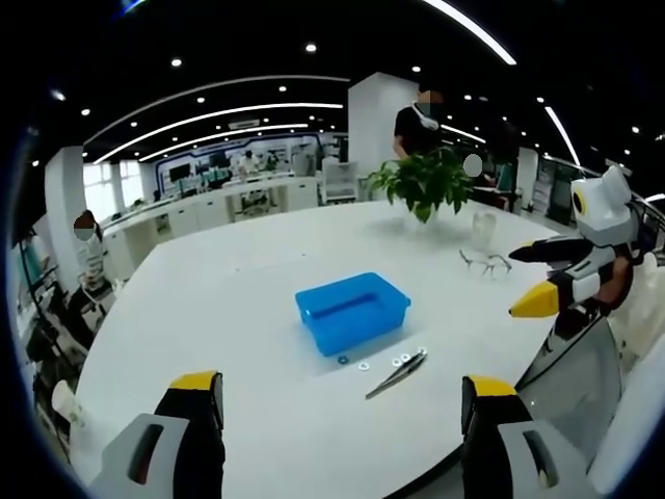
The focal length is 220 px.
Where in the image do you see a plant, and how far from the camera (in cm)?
(421, 182), 62.7 cm

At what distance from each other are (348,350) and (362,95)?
149.98 inches

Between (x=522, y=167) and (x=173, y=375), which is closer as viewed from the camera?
(x=173, y=375)

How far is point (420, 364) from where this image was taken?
0.300 metres

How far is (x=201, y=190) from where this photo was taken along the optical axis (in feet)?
13.713

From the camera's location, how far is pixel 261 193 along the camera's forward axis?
4.090m

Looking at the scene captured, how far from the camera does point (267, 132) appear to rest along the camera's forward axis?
454.3 cm

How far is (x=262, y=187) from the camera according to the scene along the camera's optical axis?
2518 millimetres

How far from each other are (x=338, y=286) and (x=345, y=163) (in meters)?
2.658

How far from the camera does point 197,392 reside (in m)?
0.070

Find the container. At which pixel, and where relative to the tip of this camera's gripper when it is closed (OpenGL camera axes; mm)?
(352, 310), offset (10, -18, -298)

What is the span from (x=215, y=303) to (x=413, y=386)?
0.432 meters

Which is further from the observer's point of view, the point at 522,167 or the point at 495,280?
the point at 522,167

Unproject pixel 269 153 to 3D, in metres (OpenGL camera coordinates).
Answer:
(-1.920, 2.955, -4.760)

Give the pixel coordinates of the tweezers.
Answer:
(395, 375)

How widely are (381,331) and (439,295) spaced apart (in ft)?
0.591

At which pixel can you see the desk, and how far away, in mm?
[188, 313], 396 mm

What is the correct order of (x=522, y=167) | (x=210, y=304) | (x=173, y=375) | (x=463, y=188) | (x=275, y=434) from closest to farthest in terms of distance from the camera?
(x=275, y=434)
(x=173, y=375)
(x=210, y=304)
(x=463, y=188)
(x=522, y=167)

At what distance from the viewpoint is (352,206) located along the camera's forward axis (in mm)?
1188

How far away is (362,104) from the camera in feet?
9.228

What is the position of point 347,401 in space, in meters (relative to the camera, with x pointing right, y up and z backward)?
(0.003, -0.172, -0.251)
